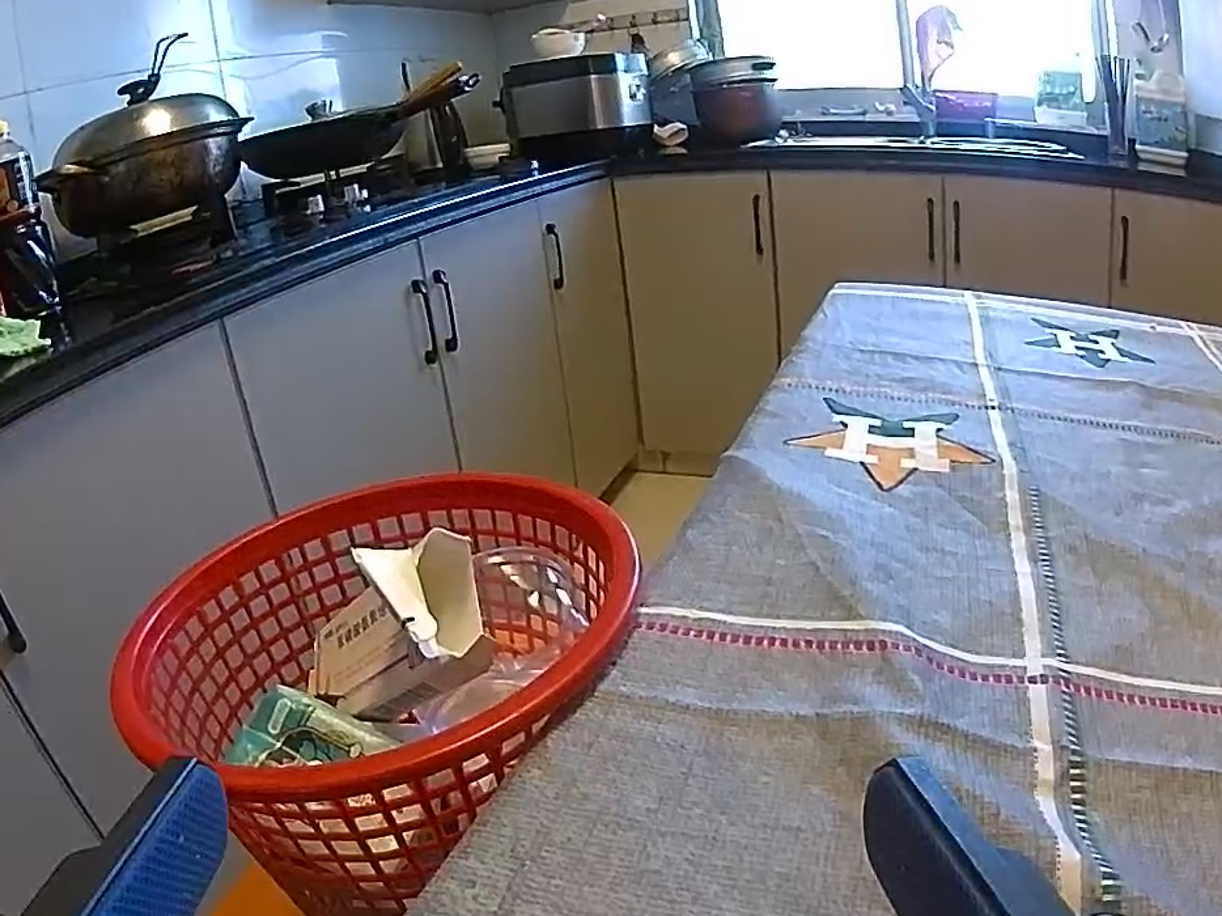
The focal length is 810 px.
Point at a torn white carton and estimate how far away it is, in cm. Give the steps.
Position in the image: (410, 643)
Edge pixels: (374, 549), (412, 709)
Size in pixels = sqrt((412 - 374)**2 + (709 - 549)**2) = 164 px
Real size ~ 6.2 cm
Distance = focal length * real size / size in pixels = 810 * 6.2 / 164 = 30.6 cm
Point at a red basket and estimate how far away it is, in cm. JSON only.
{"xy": [352, 838], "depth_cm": 23.5}
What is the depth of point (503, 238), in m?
1.307
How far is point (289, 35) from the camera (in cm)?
143.5
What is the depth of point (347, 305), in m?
0.984
